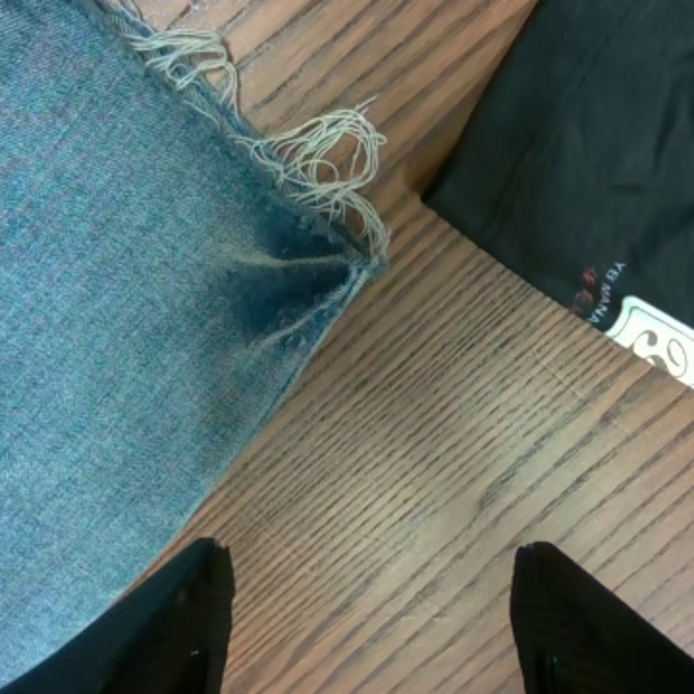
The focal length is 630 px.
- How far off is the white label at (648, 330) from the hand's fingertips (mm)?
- 120 mm
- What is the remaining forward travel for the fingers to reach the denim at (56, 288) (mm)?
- 78 mm
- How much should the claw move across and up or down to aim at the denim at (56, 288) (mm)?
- left 80 mm, up 18 mm
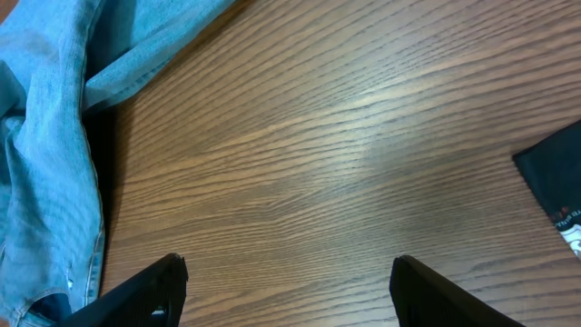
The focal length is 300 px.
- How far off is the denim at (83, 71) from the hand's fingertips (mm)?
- 321 mm
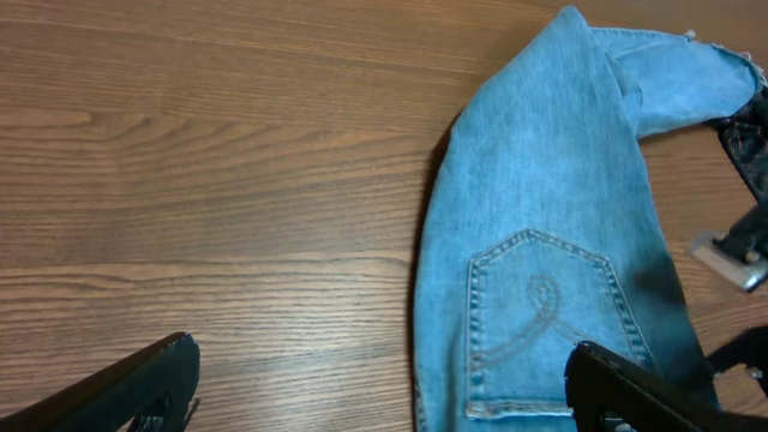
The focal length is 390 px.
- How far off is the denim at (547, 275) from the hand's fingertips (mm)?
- 244 mm
